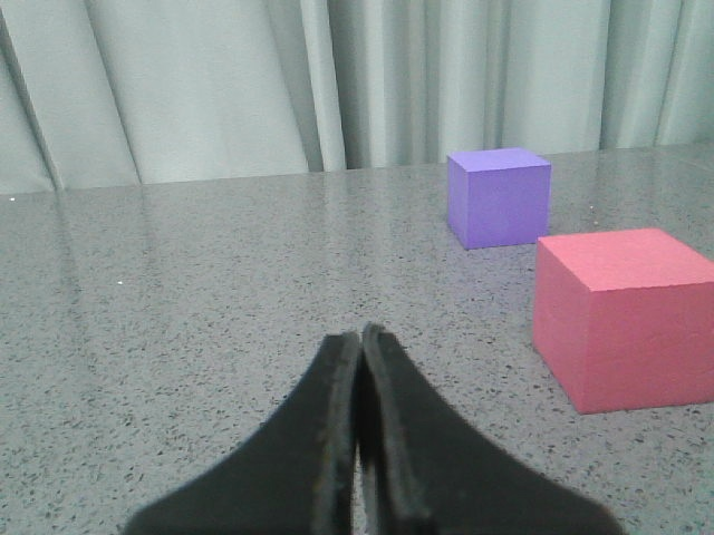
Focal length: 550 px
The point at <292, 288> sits 14.3 inches from the camera.
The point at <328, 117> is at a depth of 25.1 inches.
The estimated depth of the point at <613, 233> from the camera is 10.4 inches.
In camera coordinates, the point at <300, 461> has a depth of 2.7 inches.
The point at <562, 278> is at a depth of 9.4 inches.
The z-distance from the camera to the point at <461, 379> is 10.3 inches.
